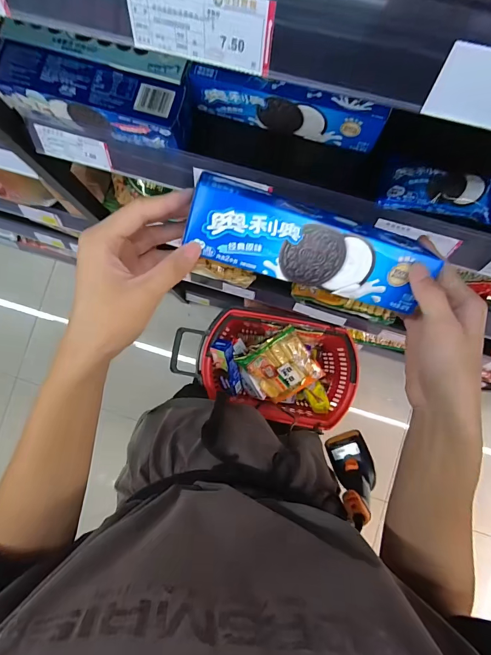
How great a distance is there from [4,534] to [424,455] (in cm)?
36.5

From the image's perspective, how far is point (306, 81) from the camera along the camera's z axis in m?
0.382

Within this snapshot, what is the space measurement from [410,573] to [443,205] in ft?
1.228

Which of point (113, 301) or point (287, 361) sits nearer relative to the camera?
point (113, 301)

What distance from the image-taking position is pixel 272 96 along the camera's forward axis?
381 mm

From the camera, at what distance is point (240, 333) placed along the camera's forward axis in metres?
1.310

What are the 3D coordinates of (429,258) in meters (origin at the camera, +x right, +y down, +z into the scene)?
(0.153, -0.056, 0.302)

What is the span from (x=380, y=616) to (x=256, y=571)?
0.085m

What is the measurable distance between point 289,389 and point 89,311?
0.936 meters

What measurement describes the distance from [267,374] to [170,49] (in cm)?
91.8

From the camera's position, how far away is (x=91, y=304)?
260mm

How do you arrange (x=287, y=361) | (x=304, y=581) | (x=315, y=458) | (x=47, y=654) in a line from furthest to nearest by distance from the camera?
1. (x=287, y=361)
2. (x=315, y=458)
3. (x=304, y=581)
4. (x=47, y=654)

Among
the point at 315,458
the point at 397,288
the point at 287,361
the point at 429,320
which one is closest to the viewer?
the point at 429,320

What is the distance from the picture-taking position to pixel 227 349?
3.541ft

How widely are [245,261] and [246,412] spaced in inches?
12.33

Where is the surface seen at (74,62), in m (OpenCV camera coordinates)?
(-0.183, -0.281, 0.389)

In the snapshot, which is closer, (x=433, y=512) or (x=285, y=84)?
(x=433, y=512)

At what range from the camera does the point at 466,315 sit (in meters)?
0.294

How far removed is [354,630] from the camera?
8.42 inches

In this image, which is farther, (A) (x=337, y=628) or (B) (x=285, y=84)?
(B) (x=285, y=84)

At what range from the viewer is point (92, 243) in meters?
0.258

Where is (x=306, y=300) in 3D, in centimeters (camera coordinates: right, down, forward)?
(15.7, -6.8, 92.5)

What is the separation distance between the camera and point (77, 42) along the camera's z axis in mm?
392
